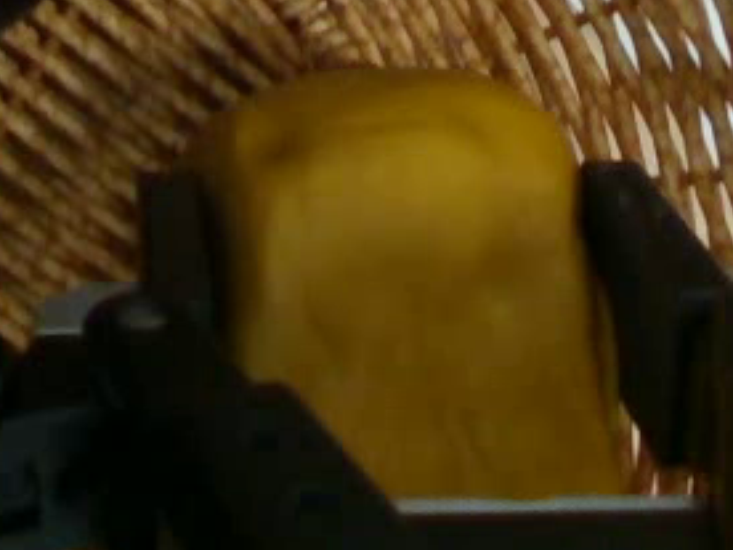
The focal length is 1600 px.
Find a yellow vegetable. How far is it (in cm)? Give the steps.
Location: (391, 203)
Endpoints: (230, 331), (584, 261)
Apparent size = √((584 − 230)² + (331 − 261)²) = 361 px
Actual size ≈ 4.0 cm
Depth = focal length × actual size / apparent size = 1600 × 4.0 / 361 = 17.7 cm
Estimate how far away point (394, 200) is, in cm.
17.5
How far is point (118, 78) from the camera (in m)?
0.22
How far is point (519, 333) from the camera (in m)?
0.17
